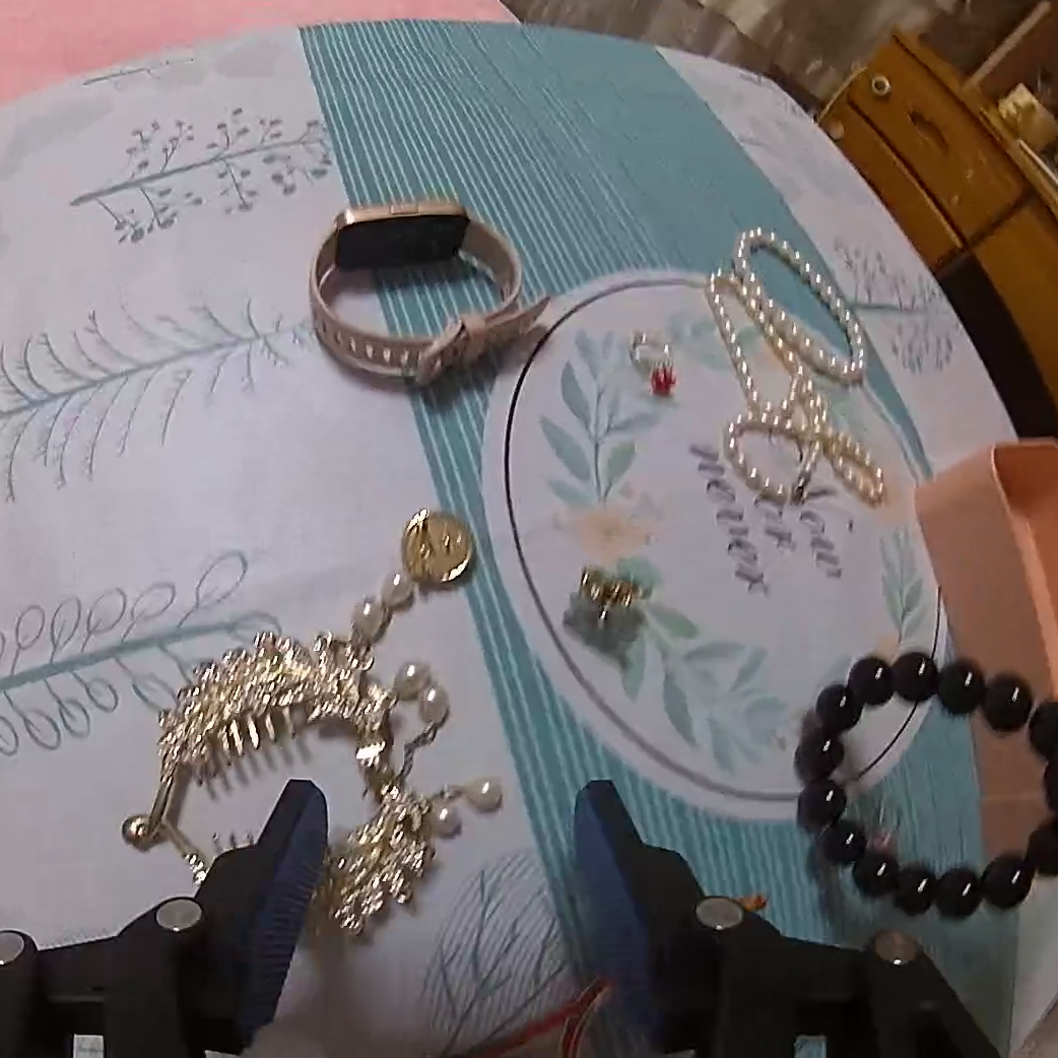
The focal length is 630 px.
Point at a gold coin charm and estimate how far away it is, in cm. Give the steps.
Location: (438, 545)
Edges: (438, 511), (438, 588)
Size in pixels = 588 - 511 = 77 px
Physical size ≈ 2.1 cm
Distance from the camera = focal length × physical size / size in pixels = 630 × 2.1 / 77 = 17.2 cm
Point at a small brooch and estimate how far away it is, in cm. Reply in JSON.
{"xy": [607, 599], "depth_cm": 16.2}
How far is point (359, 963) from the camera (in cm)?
14.2
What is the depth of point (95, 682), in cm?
14.3
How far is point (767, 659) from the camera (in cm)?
18.1
